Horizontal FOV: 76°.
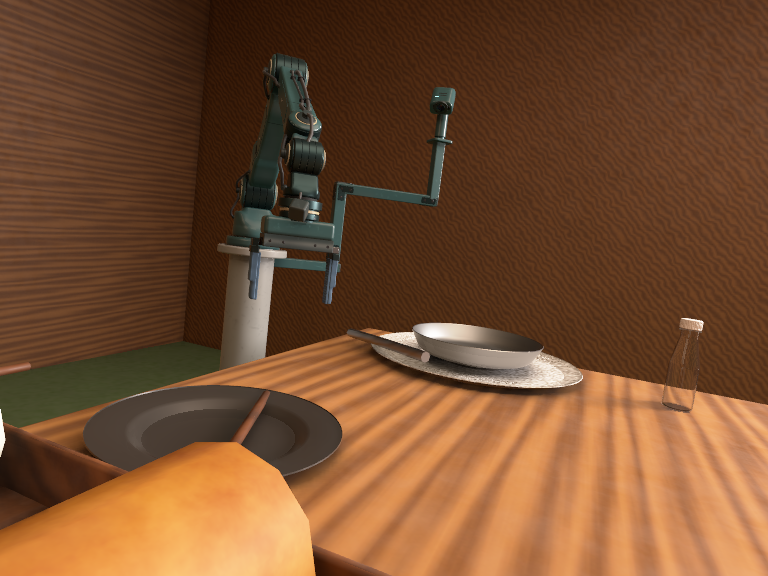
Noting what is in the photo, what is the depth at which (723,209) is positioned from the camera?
97.61 inches

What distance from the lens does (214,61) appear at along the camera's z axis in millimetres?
3662

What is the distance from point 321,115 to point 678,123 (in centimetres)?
214.0

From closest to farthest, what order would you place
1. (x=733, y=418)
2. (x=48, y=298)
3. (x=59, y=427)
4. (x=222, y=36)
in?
1. (x=59, y=427)
2. (x=733, y=418)
3. (x=48, y=298)
4. (x=222, y=36)

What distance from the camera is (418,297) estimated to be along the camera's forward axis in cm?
312.4

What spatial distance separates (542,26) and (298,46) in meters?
1.624

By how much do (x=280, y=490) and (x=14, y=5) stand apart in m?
3.287

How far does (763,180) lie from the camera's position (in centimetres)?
241.1

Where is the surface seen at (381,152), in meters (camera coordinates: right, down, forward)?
(-0.016, -0.883, 3.179)

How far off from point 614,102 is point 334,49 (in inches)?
71.05

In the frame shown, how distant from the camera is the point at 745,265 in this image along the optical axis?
2454 millimetres

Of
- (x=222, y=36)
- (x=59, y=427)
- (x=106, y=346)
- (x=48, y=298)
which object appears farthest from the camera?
(x=222, y=36)

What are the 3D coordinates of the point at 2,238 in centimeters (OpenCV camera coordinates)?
(-202.9, -26.3, 259.5)

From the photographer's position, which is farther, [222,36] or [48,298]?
[222,36]

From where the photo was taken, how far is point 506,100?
2.864 m

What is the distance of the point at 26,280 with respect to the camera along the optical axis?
2.737 m

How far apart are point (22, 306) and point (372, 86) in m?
2.455

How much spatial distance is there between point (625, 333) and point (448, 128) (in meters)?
1.576

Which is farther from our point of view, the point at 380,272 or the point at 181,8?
the point at 181,8

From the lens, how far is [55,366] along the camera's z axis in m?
2.932

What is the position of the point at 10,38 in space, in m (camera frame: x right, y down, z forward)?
(-1.910, -1.276, 2.496)

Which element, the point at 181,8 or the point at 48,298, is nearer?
the point at 48,298

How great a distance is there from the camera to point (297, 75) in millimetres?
935
